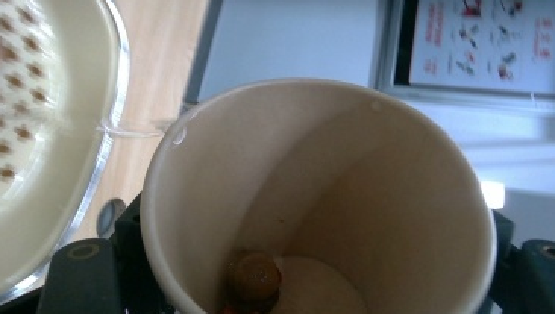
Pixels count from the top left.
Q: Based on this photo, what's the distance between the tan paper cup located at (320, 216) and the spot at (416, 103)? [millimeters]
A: around 1443 millimeters
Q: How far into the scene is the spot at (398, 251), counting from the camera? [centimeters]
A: around 9.7 centimeters
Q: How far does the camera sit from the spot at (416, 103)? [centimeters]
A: around 143.6 centimeters
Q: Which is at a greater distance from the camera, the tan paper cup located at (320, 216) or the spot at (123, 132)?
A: the spot at (123, 132)
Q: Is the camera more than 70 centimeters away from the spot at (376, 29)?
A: yes
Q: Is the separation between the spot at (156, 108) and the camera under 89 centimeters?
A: yes
